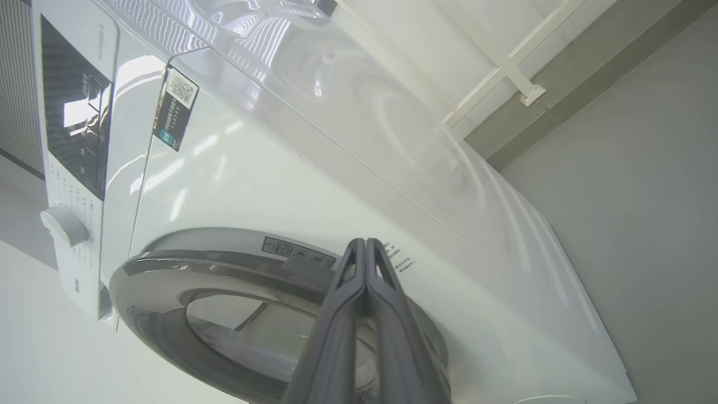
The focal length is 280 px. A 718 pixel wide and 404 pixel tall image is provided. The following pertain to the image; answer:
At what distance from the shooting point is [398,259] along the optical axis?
0.713ft

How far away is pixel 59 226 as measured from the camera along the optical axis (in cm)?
29.8

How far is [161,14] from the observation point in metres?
0.180
